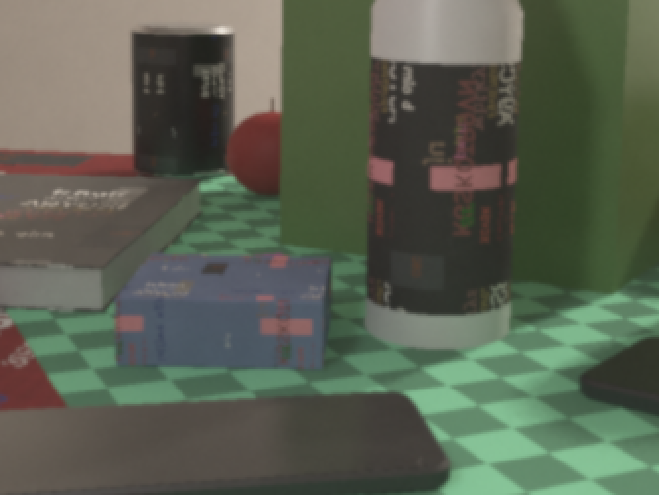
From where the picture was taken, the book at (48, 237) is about 64.0 cm away.
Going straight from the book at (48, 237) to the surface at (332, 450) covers 28.0 cm.
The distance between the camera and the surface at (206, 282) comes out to 52.9 cm.
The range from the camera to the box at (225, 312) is 50.7 cm.
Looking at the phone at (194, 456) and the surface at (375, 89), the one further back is the surface at (375, 89).
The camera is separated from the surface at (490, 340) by 54.5 cm.
